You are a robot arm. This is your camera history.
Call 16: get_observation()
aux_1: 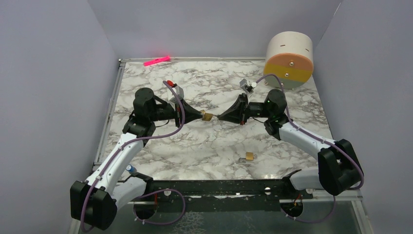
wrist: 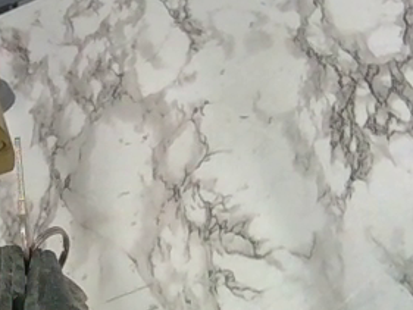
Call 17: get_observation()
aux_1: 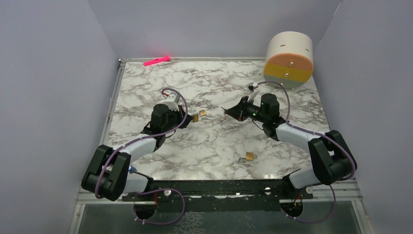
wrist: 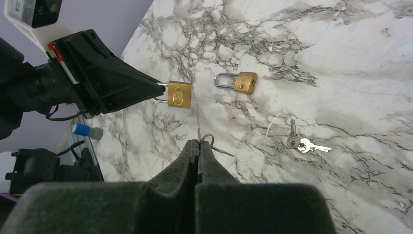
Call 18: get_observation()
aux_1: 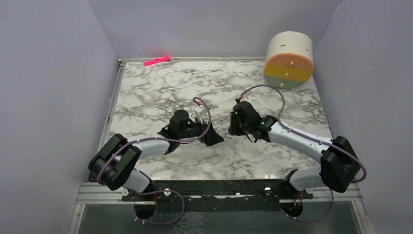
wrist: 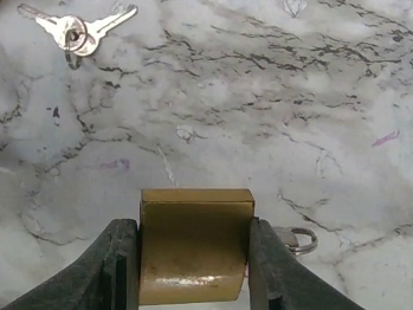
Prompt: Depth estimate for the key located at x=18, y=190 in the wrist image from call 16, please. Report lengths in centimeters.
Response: 49.5

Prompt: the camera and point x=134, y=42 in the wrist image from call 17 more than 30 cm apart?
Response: Yes.

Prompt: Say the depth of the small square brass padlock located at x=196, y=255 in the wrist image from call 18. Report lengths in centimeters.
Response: 14.6

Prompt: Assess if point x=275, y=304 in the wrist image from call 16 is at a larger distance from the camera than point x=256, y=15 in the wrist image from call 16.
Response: No.

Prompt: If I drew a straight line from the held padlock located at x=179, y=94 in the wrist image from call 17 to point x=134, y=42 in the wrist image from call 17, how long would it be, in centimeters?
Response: 39.9

